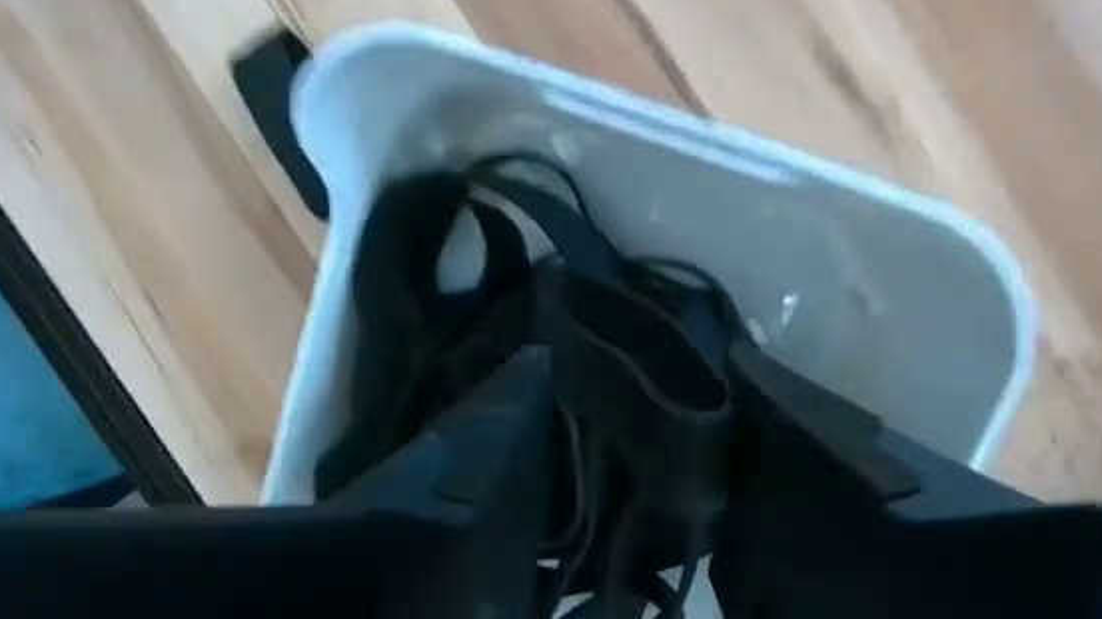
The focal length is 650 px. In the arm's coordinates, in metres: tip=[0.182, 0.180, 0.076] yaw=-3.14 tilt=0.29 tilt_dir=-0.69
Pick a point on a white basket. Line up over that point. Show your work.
White basket: pixel (739, 216)
Where the gripper would land: (659, 328)
Error right in the picture ≈ 0.016 m
Error up in the picture ≈ 0.018 m
Picture right, in the arm's axes = (cos(yaw), sin(yaw)) = (cos(-3.14), sin(-3.14)) = (-1.000, -0.002)
Picture up, in the arm's axes = (-sin(yaw), cos(yaw)) = (0.002, -1.000)
Move = error right * picture right + error up * picture up = 0.016 * (-1.000, -0.002) + 0.018 * (0.002, -1.000) = (-0.016, -0.018) m
Target = tip + move = (0.182, 0.180) + (-0.016, -0.018) = (0.166, 0.162) m
Length of the move = sqrt((-0.016)^2 + (-0.018)^2) = 0.024 m
Lined up before moving (within 0.02 m)? 0.024 >= 0.02, so no
